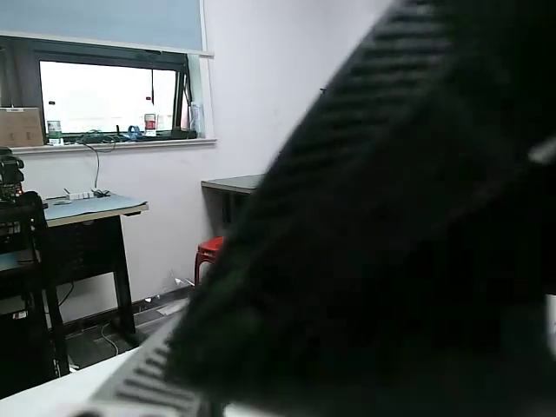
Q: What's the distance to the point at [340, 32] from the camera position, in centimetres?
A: The camera is 300.3 centimetres from the point at [340, 32].
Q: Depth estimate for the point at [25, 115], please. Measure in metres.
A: 1.702 metres or so.
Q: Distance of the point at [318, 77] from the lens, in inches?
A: 114.7 inches, roughly.
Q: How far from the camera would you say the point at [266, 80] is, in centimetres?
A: I'd estimate 261.1 centimetres.
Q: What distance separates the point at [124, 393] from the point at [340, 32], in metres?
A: 3.264 metres
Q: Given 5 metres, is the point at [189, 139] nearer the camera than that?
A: Yep
